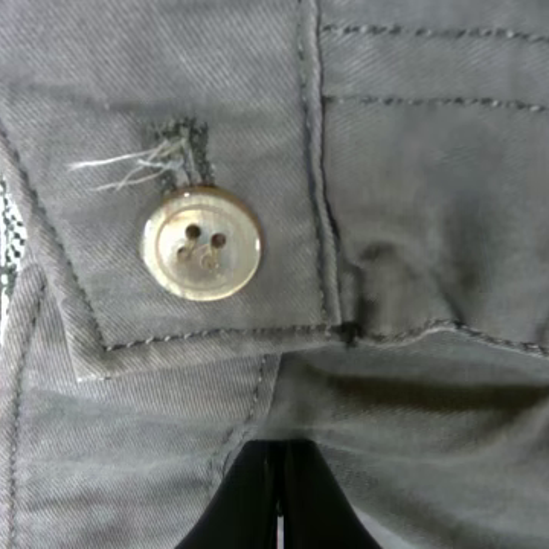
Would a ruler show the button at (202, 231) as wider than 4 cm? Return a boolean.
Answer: False
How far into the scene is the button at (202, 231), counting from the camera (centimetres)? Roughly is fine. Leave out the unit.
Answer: 7
